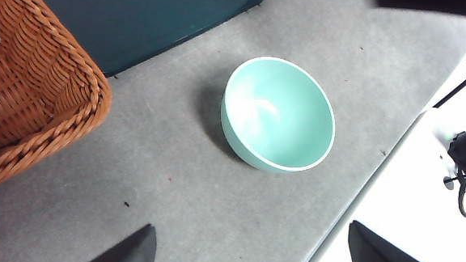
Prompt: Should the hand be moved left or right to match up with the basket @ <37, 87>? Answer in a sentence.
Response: Relative to the gripper, the basket @ <37, 87> is on the left.

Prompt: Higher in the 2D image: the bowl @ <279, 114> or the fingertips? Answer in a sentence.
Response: In the 2D image, the bowl @ <279, 114> appears higher than the fingertips.

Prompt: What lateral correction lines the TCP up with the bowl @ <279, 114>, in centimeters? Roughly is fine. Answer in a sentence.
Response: The side offset from the fingertips to the bowl @ <279, 114> works out to 3 centimetres to the right.

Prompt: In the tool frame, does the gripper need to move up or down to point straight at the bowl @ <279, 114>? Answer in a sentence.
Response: In the gripper's own frame, pointing straight at the bowl @ <279, 114> requires the gripper to move down.

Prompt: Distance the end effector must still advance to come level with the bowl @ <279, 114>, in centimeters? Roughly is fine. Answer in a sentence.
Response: Counting only the direction the gripper points, the bowl @ <279, 114> is ahead of the jaw tips by 29 centimetres.

